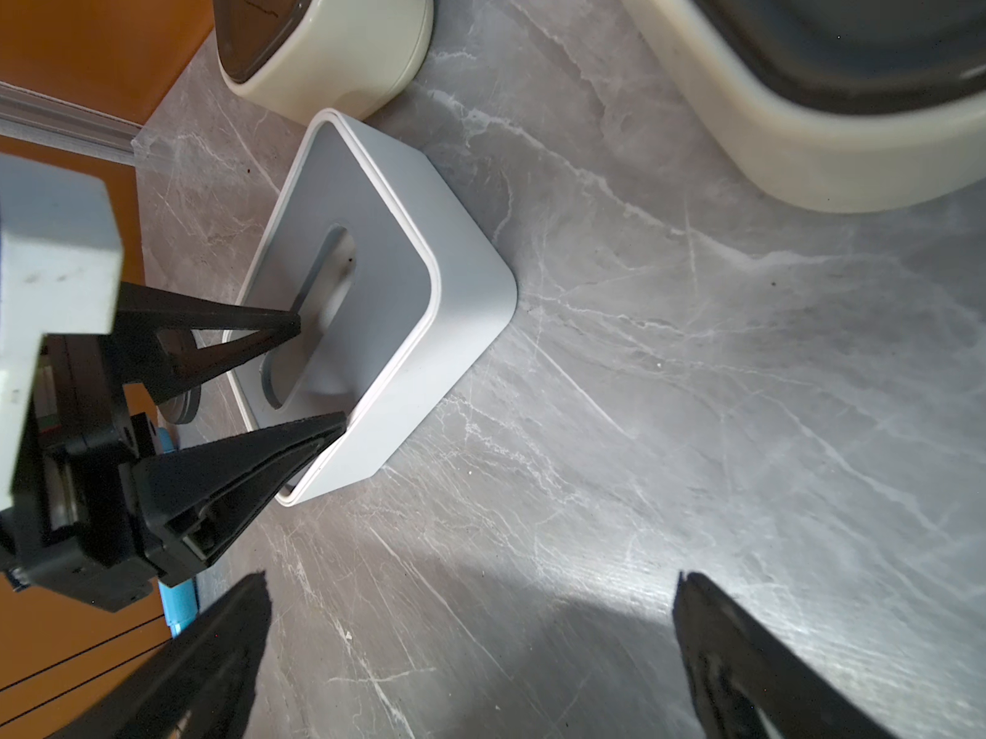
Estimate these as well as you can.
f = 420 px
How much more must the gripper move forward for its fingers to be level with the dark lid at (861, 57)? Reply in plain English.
The fingertips would draw level with the dark lid at (861, 57) after a forward move of 3.3 centimeters.
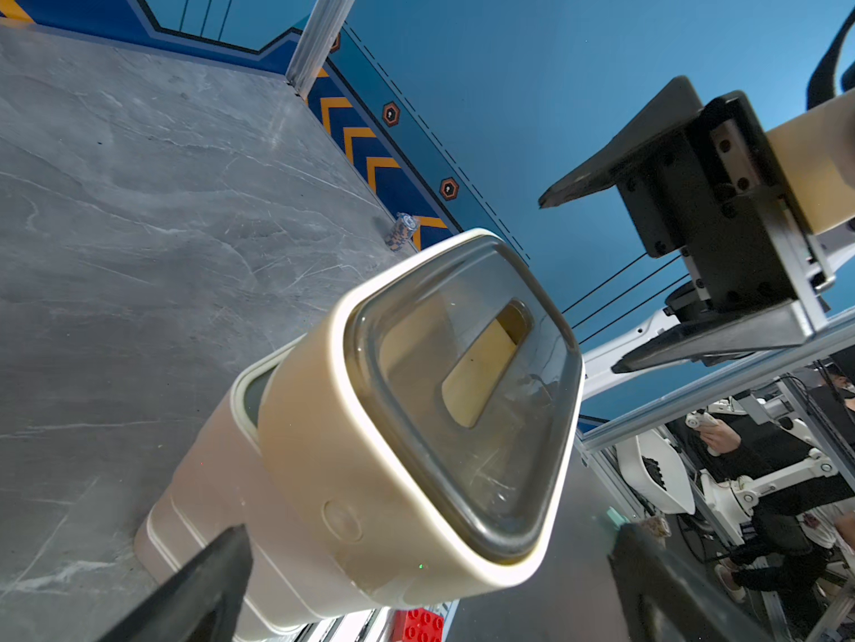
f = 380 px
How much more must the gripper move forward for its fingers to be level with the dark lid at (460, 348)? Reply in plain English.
The fingertips would draw level with the dark lid at (460, 348) after a forward move of 8.5 centimeters.
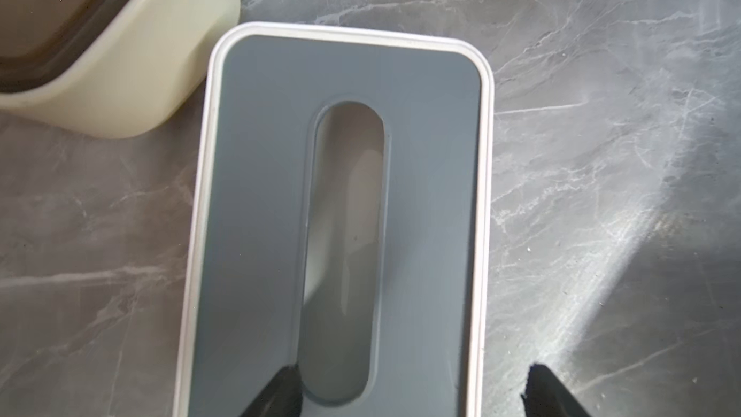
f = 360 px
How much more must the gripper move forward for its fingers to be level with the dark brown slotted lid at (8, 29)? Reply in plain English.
The fingertips would draw level with the dark brown slotted lid at (8, 29) after a forward move of 9.2 centimeters.
